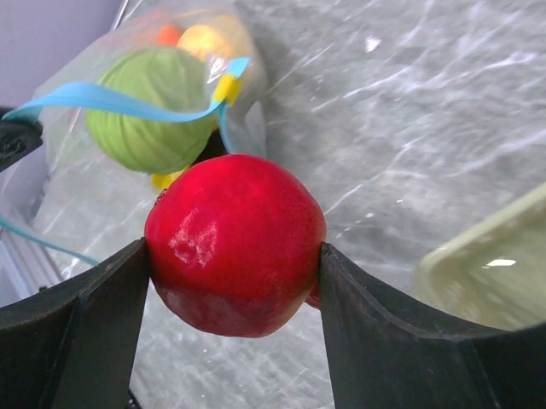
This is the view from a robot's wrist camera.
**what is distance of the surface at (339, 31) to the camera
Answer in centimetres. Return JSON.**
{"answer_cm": 31.3}

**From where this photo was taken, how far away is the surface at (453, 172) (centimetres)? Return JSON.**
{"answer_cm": 26.5}

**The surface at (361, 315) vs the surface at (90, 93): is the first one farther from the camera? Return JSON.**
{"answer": false}

